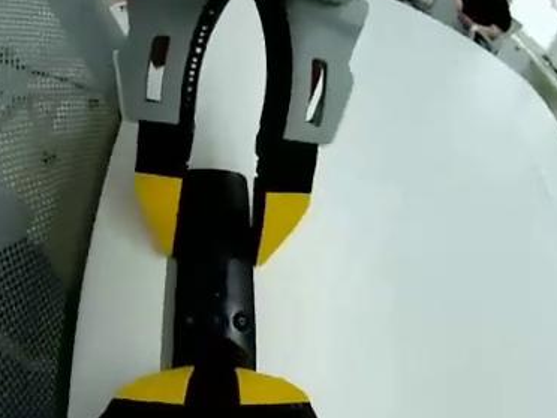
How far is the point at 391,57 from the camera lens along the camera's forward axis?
374mm

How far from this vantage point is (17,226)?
123 mm

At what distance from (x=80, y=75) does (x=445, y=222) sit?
29.3 centimetres

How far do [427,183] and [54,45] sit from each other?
296 mm

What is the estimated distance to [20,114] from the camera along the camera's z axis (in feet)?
0.411

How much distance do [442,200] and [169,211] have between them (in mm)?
219

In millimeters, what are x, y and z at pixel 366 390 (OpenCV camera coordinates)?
(52, 95, 146)

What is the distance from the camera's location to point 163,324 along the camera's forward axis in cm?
13.6

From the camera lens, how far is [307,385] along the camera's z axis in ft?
0.460

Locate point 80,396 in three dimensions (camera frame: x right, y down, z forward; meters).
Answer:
(-0.085, 0.087, 0.104)

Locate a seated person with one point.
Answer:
[479, 2]

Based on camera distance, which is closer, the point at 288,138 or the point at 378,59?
the point at 288,138

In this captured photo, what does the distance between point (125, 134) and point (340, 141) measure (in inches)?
6.22

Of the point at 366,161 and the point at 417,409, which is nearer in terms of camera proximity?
the point at 417,409

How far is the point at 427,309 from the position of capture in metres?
0.184

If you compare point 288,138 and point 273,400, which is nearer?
point 273,400

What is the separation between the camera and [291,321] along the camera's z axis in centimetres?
15.6

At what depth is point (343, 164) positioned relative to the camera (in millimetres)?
227
